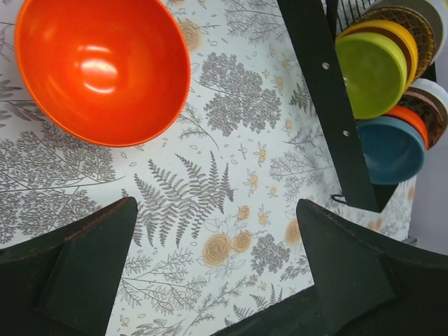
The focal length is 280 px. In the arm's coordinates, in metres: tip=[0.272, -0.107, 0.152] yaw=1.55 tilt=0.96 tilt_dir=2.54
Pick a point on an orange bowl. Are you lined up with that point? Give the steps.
Orange bowl: pixel (103, 63)
Spot straight below the gripper: (128, 175)
Offset right in the picture: about -0.027 m
Offset up in the picture: about 0.090 m
Picture right, in the arm's axes = (cos(yaw), sin(yaw)) = (cos(1.55), sin(1.55)) = (0.021, 1.000)
Picture up, in the arm's axes = (-sin(yaw), cos(yaw)) = (-1.000, 0.021)
Move = offset right * picture right + offset up * picture up = -0.027 * (0.021, 1.000) + 0.090 * (-1.000, 0.021) = (-0.091, -0.025) m
Target = tip + move = (0.272, -0.107) + (-0.091, -0.025) = (0.181, -0.132) m
Length of the move = sqrt((-0.091)^2 + (-0.025)^2) = 0.094 m
Lined up (within 0.02 m)? 0.094 >= 0.02, so no
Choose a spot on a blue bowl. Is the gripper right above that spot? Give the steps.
Blue bowl: pixel (394, 150)
Spot straight below the gripper: (128, 175)
Offset right in the picture: about 0.368 m
Offset up in the picture: about 0.018 m
Picture right, in the arm's axes = (cos(yaw), sin(yaw)) = (cos(1.55), sin(1.55)) = (0.021, 1.000)
Picture up, in the arm's axes = (-sin(yaw), cos(yaw)) = (-1.000, 0.021)
Move = offset right * picture right + offset up * picture up = 0.368 * (0.021, 1.000) + 0.018 * (-1.000, 0.021) = (-0.010, 0.368) m
Target = tip + move = (0.272, -0.107) + (-0.010, 0.368) = (0.262, 0.261) m
Length of the move = sqrt((-0.010)^2 + 0.368^2) = 0.368 m
Lined up (within 0.02 m)? 0.368 >= 0.02, so no
